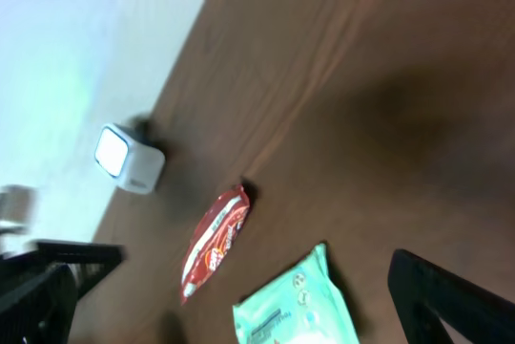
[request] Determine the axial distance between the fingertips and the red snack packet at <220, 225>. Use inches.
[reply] Approximately 8.4 inches.
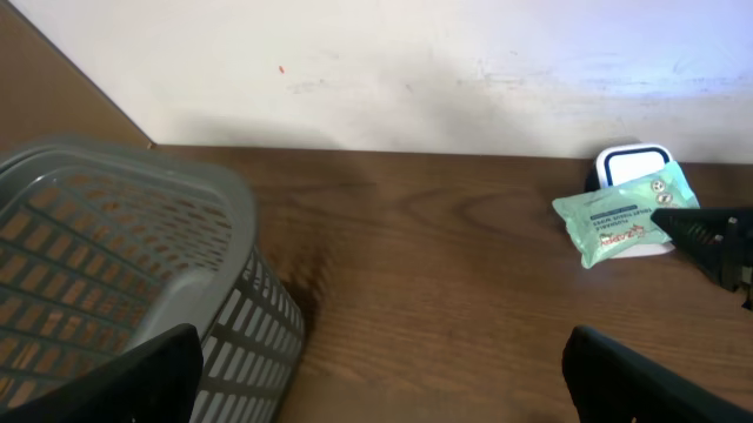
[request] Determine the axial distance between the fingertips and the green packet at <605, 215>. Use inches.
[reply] Approximately 11.4 inches.
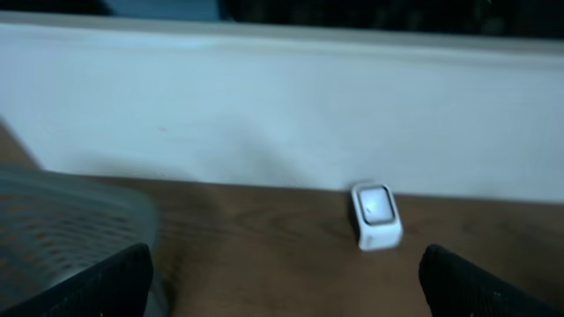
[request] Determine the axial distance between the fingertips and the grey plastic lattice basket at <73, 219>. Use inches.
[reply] Approximately 10.1 inches.
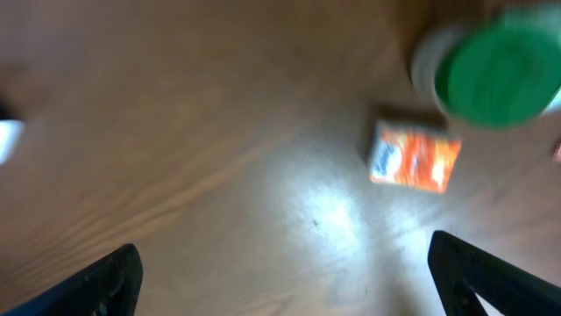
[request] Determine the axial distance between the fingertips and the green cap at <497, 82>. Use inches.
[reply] Approximately 4.5 inches.
